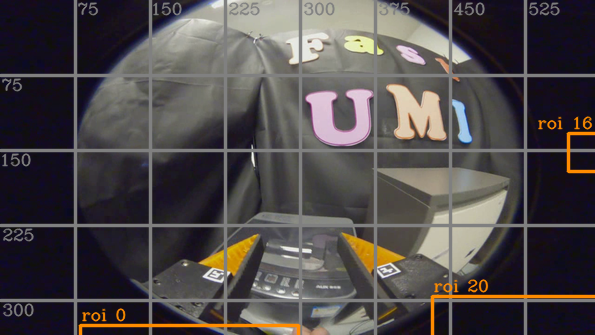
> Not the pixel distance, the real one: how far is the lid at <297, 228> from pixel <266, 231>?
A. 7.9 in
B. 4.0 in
B
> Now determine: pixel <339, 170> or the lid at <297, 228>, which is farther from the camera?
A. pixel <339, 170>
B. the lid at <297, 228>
A
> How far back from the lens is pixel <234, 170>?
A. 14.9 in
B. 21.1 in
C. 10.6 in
B
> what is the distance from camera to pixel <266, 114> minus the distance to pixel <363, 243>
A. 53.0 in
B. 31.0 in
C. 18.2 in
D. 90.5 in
C
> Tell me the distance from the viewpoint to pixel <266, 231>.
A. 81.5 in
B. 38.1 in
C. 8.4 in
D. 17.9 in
D
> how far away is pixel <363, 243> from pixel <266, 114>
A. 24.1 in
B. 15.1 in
A
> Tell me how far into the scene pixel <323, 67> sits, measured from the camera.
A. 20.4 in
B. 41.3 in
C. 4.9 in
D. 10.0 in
A
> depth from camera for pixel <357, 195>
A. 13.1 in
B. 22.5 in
B
